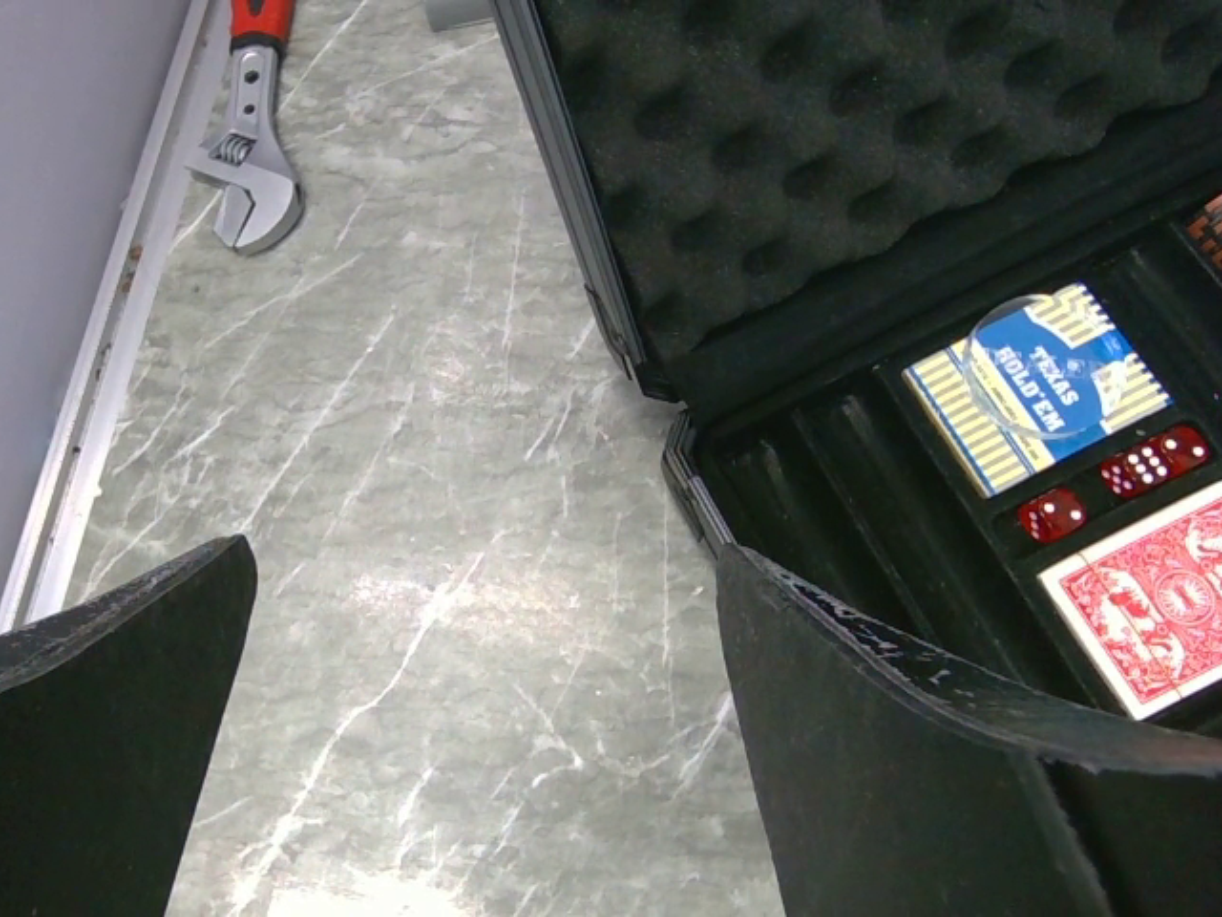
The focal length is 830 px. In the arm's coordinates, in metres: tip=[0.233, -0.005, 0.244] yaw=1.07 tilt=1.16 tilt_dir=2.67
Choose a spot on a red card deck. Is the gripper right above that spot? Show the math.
Red card deck: pixel (1182, 597)
Spot straight below the gripper: (535, 641)
Gap right in the picture ≈ 0.263 m
Gap up in the picture ≈ 0.017 m
Picture right, in the arm's axes = (cos(yaw), sin(yaw)) = (cos(1.07), sin(1.07)) = (0.480, 0.877)
Picture up, in the arm's axes = (-sin(yaw), cos(yaw)) = (-0.877, 0.480)
Move = gap right × picture right + gap up × picture up = 0.263 × (0.480, 0.877) + 0.017 × (-0.877, 0.480) = (0.111, 0.239) m
Goal = tip + move = (0.233, -0.005) + (0.111, 0.239) = (0.344, 0.234) m
Length of the move = √(0.111² + 0.239²) = 0.264 m
Lined up (within 0.02 m)? 0.264 ≥ 0.02, so no
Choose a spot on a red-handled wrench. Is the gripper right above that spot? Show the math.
Red-handled wrench: pixel (239, 161)
Spot straight below the gripper: (535, 641)
Gap right in the picture ≈ -0.161 m
Gap up in the picture ≈ 0.253 m
Picture right, in the arm's axes = (cos(yaw), sin(yaw)) = (cos(1.07), sin(1.07)) = (0.480, 0.877)
Picture up, in the arm's axes = (-sin(yaw), cos(yaw)) = (-0.877, 0.480)
Move = gap right × picture right + gap up × picture up = -0.161 × (0.480, 0.877) + 0.253 × (-0.877, 0.480) = (-0.299, -0.020) m
Goal = tip + move = (0.233, -0.005) + (-0.299, -0.020) = (-0.066, -0.025) m
Length of the move = √((-0.299)² + (-0.020)²) = 0.300 m
Lined up (within 0.02 m)? 0.300 ≥ 0.02, so no
